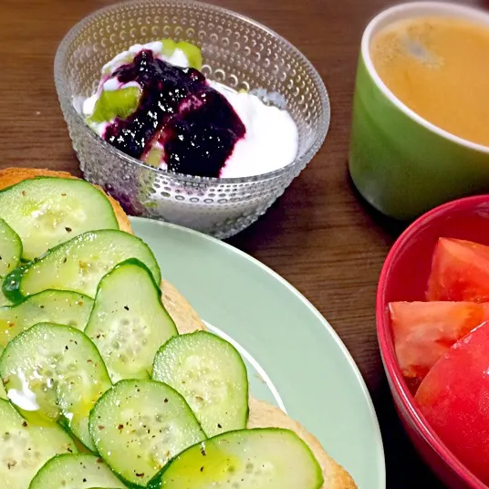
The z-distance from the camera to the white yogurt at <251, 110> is three hundred sixty millimetres.
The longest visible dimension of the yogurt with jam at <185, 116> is eighty-six millimetres.
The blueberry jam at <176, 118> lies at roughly three hundred thirty-one millimetres from the camera.
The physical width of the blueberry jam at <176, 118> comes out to thirty-nine millimetres.
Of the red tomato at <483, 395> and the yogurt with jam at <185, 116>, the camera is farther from the yogurt with jam.
